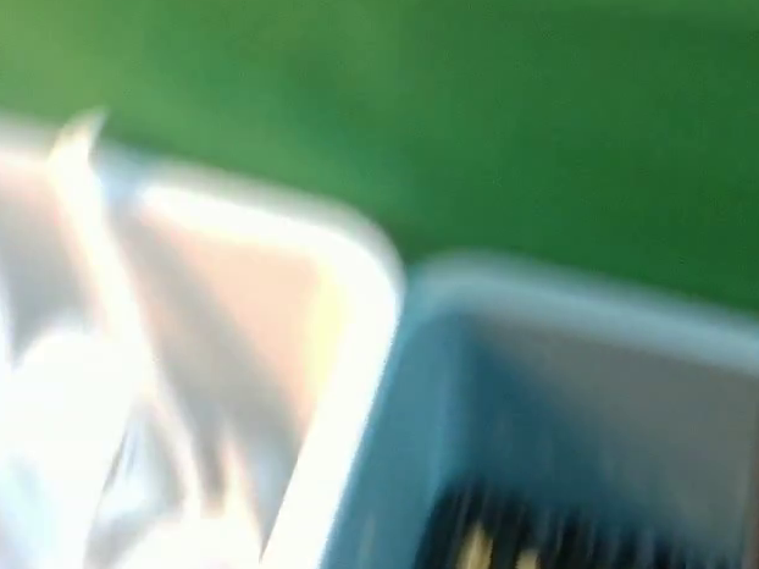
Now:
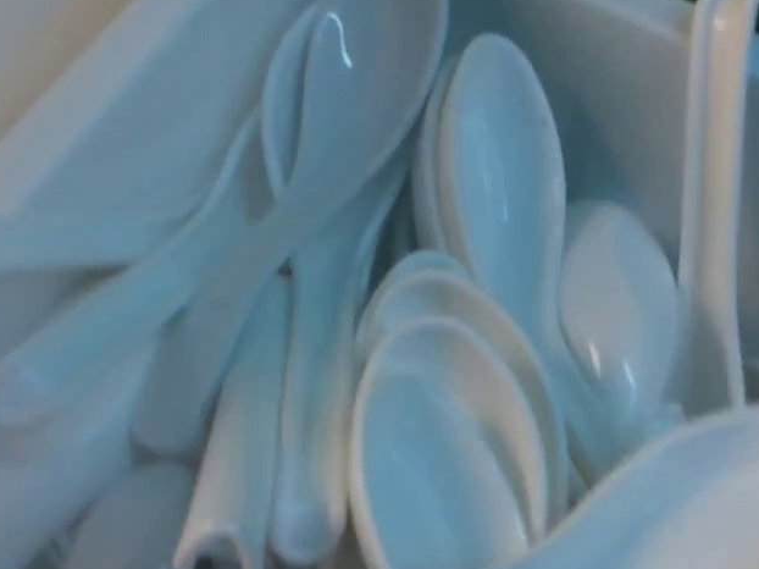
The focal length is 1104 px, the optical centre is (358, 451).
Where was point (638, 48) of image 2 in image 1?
[32, 221]
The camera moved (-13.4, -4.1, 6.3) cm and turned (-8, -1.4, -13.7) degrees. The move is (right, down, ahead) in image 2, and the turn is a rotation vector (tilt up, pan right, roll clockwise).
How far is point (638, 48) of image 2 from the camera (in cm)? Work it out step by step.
Same point in image 1: (32, 221)
Lens distortion: small
With the camera's turn undone = (32, 221) rotated by (8, 1.4, 13.7) degrees = (132, -14)
Shift in x = 132 - 638 = -506 px
Pixels from centre = 132 - 358 = -226 px
Depth = (focal length * move right - pixels from centre * move ahead) / shift = (1104 * (-13.4) - (-226) * 6.3) / (-506) = (-14793.6 - (-1423.8)) / (-506) = -13369.8 / (-506) = 26.4 cm
